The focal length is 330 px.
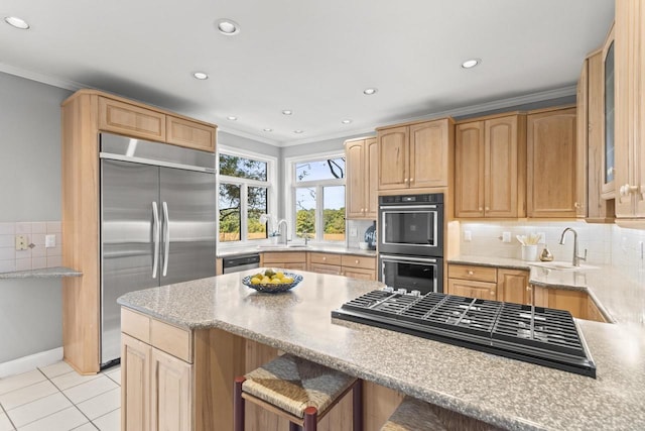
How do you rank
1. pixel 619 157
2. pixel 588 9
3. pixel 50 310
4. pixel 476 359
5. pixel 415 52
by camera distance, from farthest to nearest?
pixel 50 310, pixel 415 52, pixel 588 9, pixel 619 157, pixel 476 359

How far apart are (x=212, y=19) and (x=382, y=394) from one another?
2.34 metres

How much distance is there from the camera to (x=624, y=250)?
2.65 meters

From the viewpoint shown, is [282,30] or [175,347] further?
[282,30]

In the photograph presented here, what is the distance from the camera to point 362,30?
88.0 inches

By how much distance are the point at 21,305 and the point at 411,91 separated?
13.4 feet

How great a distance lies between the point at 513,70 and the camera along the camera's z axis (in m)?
2.84

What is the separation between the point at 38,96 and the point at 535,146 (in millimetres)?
4650

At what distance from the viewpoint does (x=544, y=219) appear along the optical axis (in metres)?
3.25

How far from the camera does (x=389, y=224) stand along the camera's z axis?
12.6 feet

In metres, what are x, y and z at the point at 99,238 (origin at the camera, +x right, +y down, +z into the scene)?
(-1.92, 0.20, 2.83)

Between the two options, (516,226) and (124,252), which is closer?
(124,252)

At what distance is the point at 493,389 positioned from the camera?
87 cm

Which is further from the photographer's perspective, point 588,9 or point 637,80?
point 588,9

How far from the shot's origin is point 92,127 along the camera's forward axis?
2779mm

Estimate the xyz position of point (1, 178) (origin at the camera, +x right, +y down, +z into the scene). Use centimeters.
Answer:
(-266, -31, 272)

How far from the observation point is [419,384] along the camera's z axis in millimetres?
907

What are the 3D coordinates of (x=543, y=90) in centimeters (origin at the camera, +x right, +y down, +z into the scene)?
(220, -124, 328)

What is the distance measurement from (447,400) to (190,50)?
8.93 ft

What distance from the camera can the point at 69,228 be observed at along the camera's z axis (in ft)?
9.69

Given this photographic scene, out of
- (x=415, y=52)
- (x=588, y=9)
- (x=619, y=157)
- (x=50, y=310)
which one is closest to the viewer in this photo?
(x=619, y=157)

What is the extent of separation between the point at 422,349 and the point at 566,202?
2871 millimetres

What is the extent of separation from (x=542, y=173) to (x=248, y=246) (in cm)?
380
